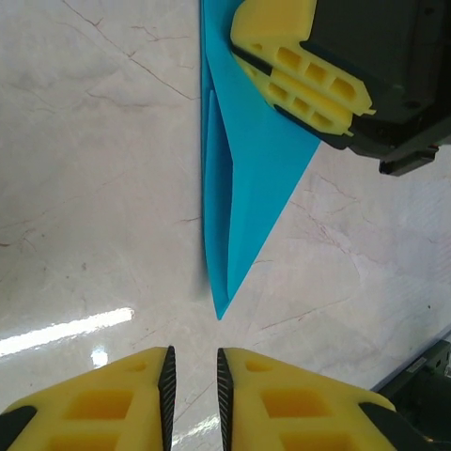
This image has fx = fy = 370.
Fingertips to the teal-blue creased paper sheet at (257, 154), what's the distance? Report lengths in centimeters. Round it.
Answer:
11 cm
